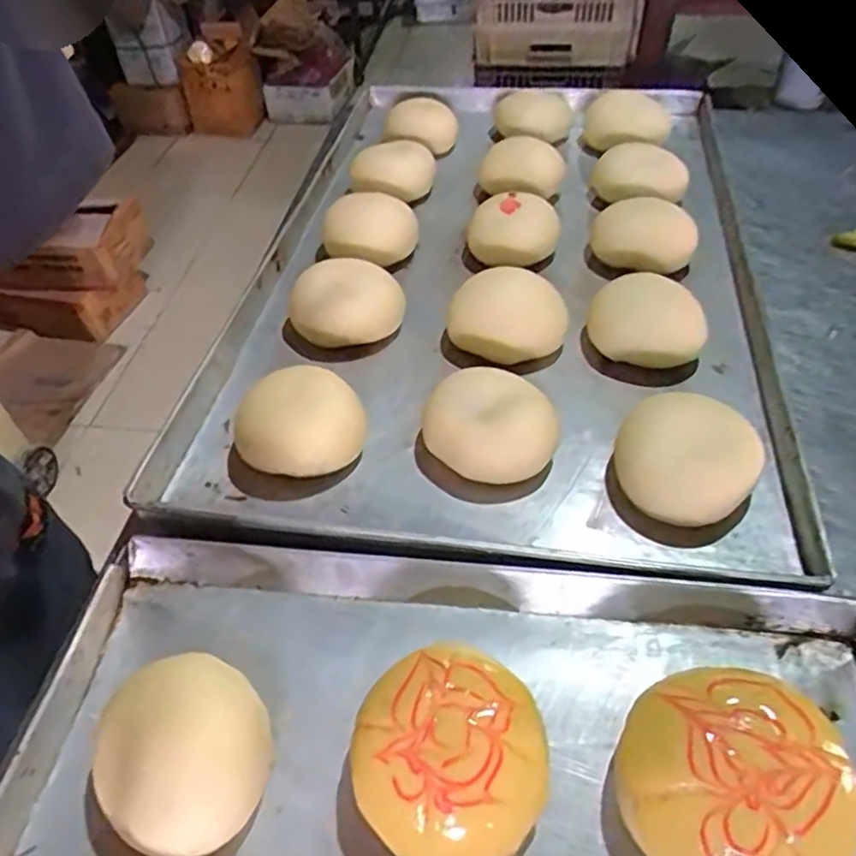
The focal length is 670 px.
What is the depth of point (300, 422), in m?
0.471
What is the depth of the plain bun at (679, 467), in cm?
45.9
